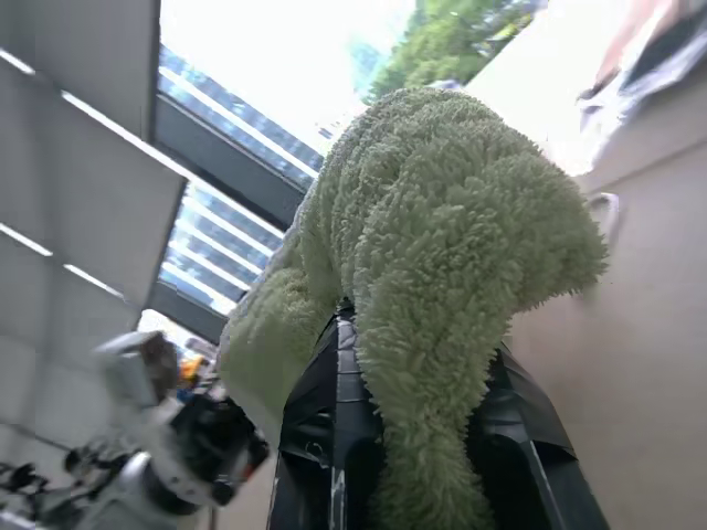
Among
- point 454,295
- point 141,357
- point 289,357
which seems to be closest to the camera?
point 454,295

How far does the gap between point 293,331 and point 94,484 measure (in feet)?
0.882

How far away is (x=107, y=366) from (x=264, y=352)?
0.180 m

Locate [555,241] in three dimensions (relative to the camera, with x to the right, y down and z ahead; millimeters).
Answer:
(30, -3, 63)

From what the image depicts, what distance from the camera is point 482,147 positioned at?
70mm

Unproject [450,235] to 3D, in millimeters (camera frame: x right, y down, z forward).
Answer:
(15, -4, 62)

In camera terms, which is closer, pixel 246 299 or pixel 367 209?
pixel 367 209

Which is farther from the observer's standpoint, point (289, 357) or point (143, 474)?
point (143, 474)

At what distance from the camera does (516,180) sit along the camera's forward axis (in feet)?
0.212

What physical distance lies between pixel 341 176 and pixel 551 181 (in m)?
0.042

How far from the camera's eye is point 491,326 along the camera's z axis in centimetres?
6.1

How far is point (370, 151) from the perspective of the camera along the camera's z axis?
85 millimetres

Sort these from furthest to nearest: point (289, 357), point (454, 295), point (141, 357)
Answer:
point (141, 357) > point (289, 357) > point (454, 295)

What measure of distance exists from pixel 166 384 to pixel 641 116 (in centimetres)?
32.4

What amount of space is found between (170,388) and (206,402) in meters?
0.023

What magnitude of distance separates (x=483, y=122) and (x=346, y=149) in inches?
1.19

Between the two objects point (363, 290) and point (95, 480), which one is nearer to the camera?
point (363, 290)

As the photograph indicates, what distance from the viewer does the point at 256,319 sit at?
126 millimetres

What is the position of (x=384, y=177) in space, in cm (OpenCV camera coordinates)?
(0.7, -1.6, 7.9)

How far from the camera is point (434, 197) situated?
0.222ft

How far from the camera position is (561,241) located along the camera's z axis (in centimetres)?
6.3

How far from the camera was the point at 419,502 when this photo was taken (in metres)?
0.055

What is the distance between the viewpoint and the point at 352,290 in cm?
7.9
